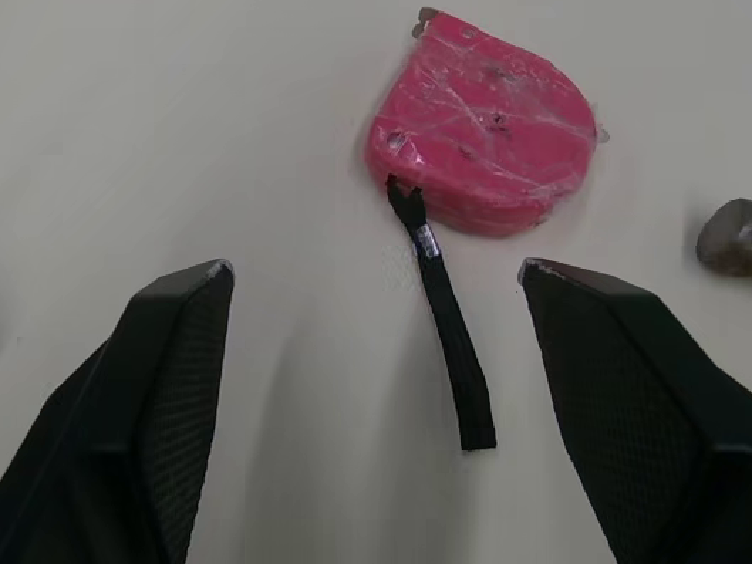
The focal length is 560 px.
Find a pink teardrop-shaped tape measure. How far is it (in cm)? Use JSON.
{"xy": [486, 159], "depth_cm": 14.5}
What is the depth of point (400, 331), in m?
0.137
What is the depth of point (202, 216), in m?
0.146
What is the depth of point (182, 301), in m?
0.077
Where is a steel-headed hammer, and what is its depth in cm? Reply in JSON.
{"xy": [748, 237], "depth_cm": 14.6}
